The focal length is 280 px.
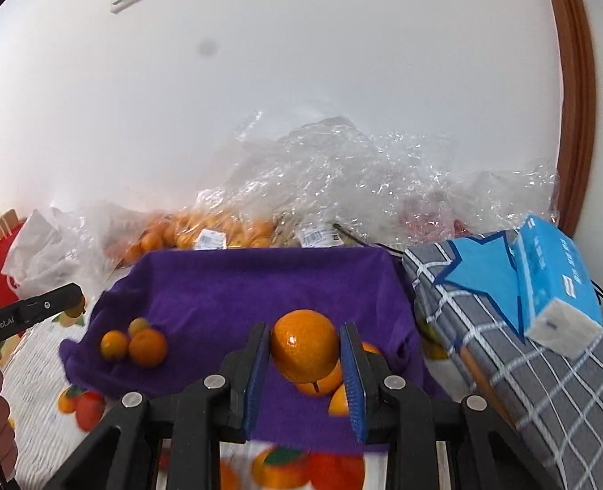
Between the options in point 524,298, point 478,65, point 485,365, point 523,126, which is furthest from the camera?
point 523,126

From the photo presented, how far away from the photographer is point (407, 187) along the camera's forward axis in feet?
1.250

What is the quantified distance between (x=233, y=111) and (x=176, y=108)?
10.9 cm

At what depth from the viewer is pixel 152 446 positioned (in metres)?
0.053

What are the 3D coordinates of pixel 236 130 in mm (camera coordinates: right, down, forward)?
(-106, -187, 414)

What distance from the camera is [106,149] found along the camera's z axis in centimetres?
44.6

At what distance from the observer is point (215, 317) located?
286 millimetres

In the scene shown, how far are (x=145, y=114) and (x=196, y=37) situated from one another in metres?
0.169

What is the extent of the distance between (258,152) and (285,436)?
1.266 feet

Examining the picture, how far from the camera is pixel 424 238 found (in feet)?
1.082

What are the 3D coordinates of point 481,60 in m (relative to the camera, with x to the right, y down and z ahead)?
(0.287, -0.305, 0.297)

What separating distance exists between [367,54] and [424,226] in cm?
27.0

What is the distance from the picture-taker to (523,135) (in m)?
0.340

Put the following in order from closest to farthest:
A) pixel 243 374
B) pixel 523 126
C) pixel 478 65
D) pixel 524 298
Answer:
pixel 243 374 < pixel 524 298 < pixel 478 65 < pixel 523 126

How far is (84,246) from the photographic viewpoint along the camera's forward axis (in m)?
0.289

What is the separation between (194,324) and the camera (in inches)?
10.96

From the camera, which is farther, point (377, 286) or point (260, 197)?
point (260, 197)

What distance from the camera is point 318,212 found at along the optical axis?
1.248 feet

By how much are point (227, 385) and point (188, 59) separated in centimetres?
48.5

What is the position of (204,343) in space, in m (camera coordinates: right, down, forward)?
(-0.100, 0.099, 0.256)

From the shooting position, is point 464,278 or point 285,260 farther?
point 285,260

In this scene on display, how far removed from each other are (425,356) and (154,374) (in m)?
0.263

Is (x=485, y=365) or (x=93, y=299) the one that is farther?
(x=93, y=299)
